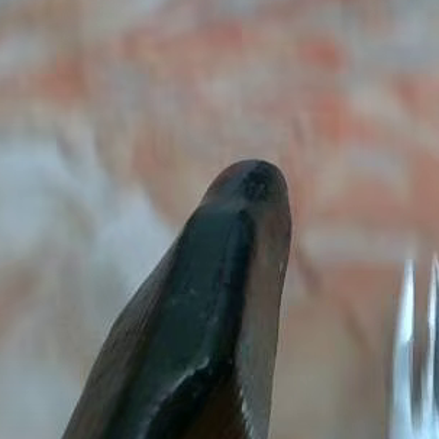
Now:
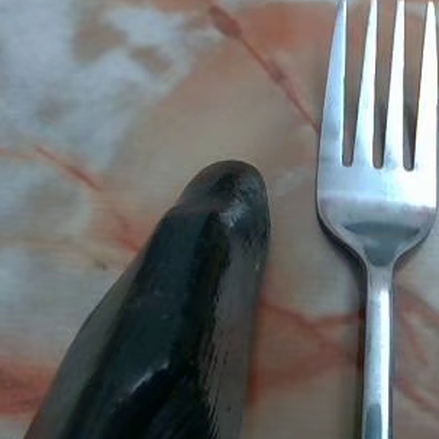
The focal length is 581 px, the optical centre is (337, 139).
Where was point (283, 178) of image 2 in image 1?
[359, 435]
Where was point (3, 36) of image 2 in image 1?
[127, 282]
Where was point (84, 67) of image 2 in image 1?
hidden
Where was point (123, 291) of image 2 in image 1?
on the gripper
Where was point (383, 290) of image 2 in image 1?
out of view
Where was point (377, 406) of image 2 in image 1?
out of view
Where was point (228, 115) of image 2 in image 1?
[311, 368]
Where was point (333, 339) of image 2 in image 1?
out of view
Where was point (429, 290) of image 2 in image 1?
out of view
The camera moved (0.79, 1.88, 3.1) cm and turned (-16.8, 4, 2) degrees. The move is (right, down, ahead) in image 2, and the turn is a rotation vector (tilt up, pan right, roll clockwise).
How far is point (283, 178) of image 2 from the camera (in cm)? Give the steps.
Match in image 1: (359, 435)
Lens distortion: small
With the camera's turn undone = (359, 435) rotated by (16.8, -4, -2) degrees = (325, 243)
Disparity in y = 243 - 178 = 65 px
Pixels from centre = 243 - 139 = 104 px
Depth = (focal length * move down - pixels from centre * move ahead) / disparity = (581 * 1.88 - 104 * 3.1) / 65 = (1092.28 - 322.4) / 65 = 769.88 / 65 = 11.8 cm
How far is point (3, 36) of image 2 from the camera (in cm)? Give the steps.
Match in image 1: (127, 282)
Lens distortion: small
With the camera's turn undone = (127, 282) rotated by (16.8, -4, -2) degrees = (89, 118)
Disparity in x = 89 - 3 = 86 px
Pixels from centre = 89 - 337 = -248 px
Depth = (focal length * move right - pixels from centre * move ahead) / disparity = (581 * 0.79 - (-248) * 3.1) / 86 = (458.99 - (-768.8)) / 86 = 1227.79 / 86 = 14.3 cm
